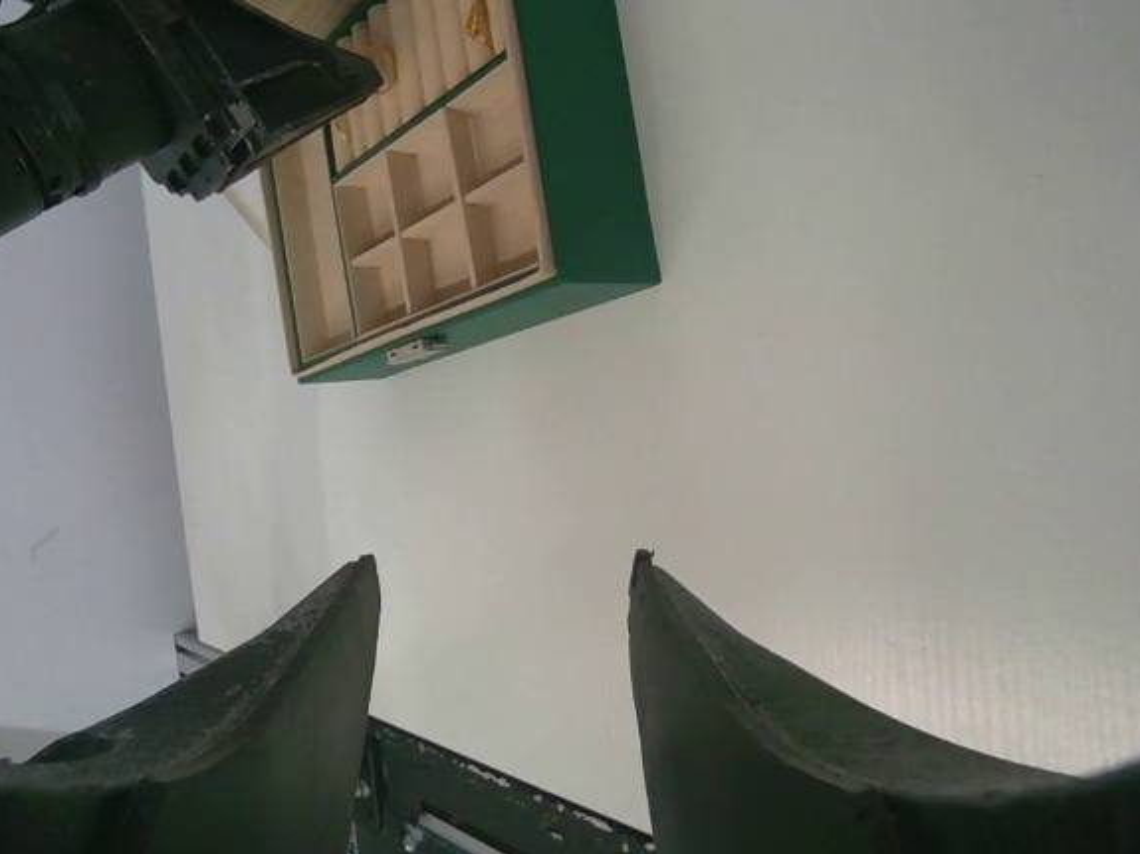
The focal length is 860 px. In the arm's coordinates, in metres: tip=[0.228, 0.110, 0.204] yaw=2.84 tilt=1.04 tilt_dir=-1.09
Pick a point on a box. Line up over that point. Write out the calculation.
Box: pixel (458, 207)
Where the gripper would land: (975, 438)
Offset right in the image ≈ -0.201 m
Offset up in the image ≈ 0.079 m
Image right, in the arm's axes = (cos(yaw), sin(yaw)) = (cos(2.84), sin(2.84)) = (-0.955, 0.297)
Image up, in the arm's axes = (-sin(yaw), cos(yaw)) = (-0.297, -0.955)
Move = offset right × image right + offset up × image up = -0.201 × (-0.955, 0.297) + 0.079 × (-0.297, -0.955) = (0.168, -0.135) m
New position = tip + move = (0.228, 0.110) + (0.168, -0.135) = (0.396, -0.025) m
Length of the move = √(0.168² + (-0.135)²) = 0.216 m
Lined up already (within 0.02 m)? 0.216 ≥ 0.02, so no
